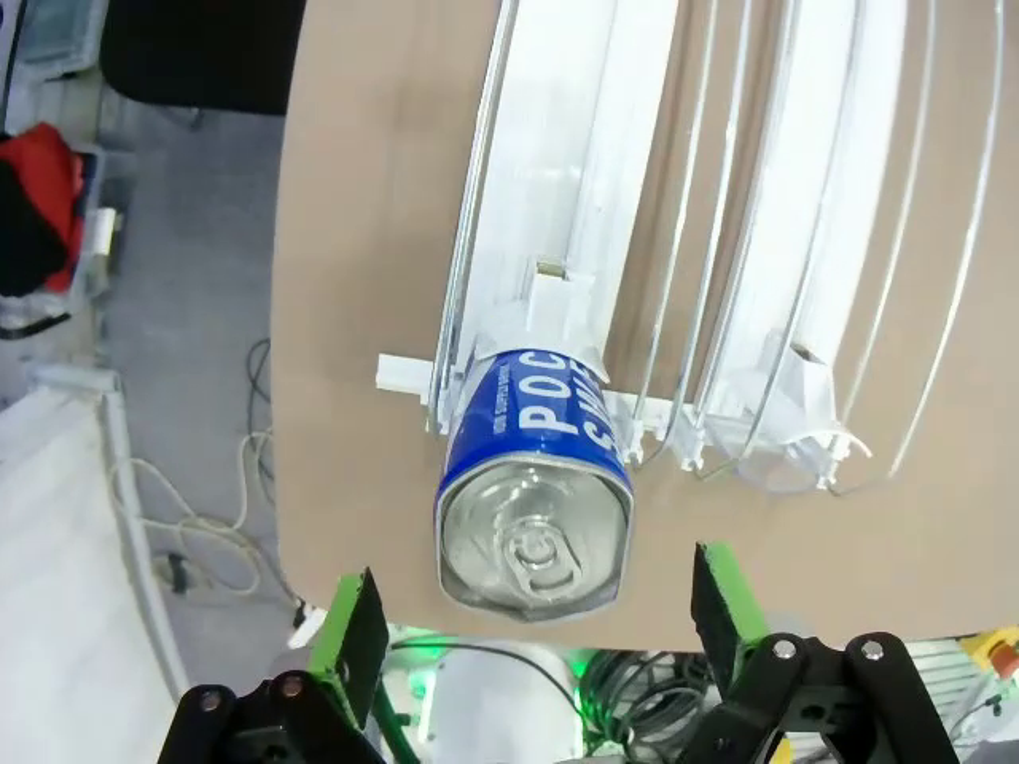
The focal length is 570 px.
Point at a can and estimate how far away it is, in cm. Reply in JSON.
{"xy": [535, 492], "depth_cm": 13.1}
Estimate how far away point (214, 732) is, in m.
0.08
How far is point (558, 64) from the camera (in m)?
0.21
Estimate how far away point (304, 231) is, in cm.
24.2
